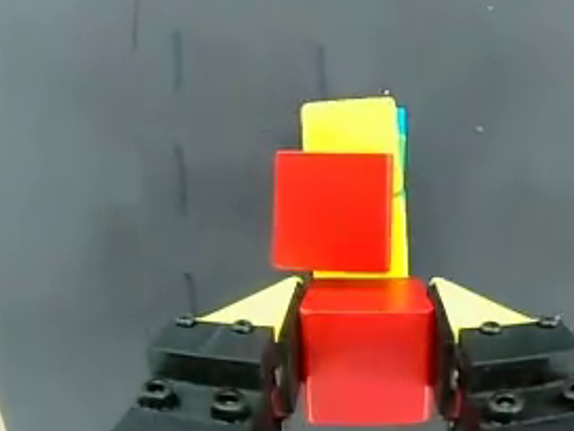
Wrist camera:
Q1. If I'm looking through this camera, how far away is the yellows at [350, 125], in m? Digits only.
A1. 0.136

Q2. Which sits further from the lens, the red cube at [366, 360] or the surface at [490, 1]?
A2. surface at [490, 1]

Q3. For the surface at [198, 34] and the surface at [3, 47], which is farther from the camera?
A3. surface at [3, 47]

Q4. farther from camera: the surface at [7, 78] than the surface at [436, 272]? True or false?
A4. True

